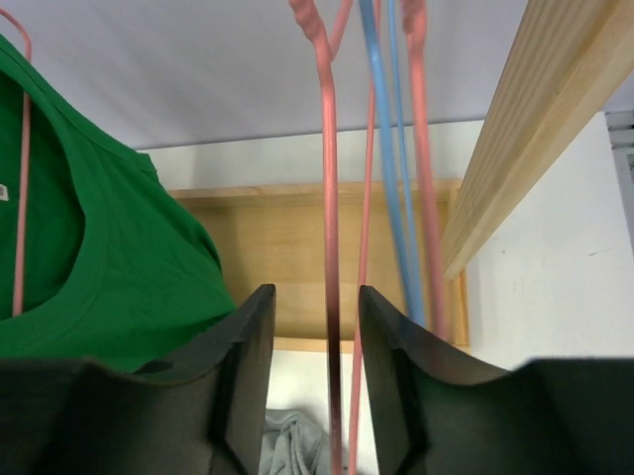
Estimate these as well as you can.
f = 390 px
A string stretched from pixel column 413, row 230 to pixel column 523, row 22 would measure 425 millimetres.
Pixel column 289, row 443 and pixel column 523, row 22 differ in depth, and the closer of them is pixel column 523, row 22.
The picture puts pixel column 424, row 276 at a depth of 546 millimetres.
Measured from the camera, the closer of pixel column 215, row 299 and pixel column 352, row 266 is pixel column 215, row 299.
